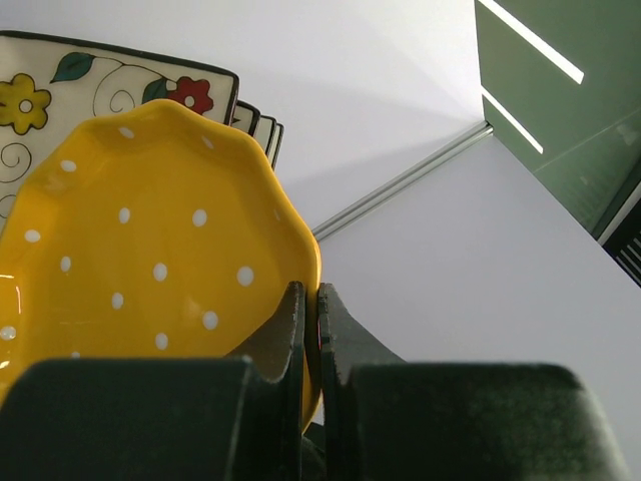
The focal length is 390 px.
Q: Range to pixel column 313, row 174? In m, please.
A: 0.851 m.
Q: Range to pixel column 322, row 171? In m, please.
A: 0.853 m.
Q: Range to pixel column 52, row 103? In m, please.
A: 0.317 m.
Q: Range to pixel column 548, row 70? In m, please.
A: 1.420 m.
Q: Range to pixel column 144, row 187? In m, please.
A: 0.190 m.
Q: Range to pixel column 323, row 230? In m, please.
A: 1.011 m.
